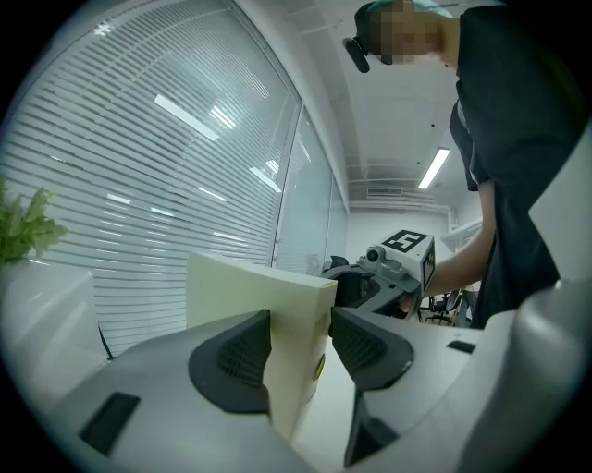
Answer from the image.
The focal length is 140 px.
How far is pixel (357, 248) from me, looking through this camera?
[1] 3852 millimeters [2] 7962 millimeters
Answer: [1]
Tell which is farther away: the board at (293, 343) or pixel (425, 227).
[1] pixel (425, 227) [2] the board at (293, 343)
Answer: [1]
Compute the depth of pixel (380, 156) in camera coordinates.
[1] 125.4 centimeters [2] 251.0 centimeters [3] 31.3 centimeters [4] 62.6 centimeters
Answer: [2]
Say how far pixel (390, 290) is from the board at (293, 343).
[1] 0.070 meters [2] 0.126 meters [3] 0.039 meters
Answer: [2]
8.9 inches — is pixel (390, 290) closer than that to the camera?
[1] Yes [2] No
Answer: [1]
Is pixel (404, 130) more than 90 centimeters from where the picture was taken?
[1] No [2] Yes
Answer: [2]
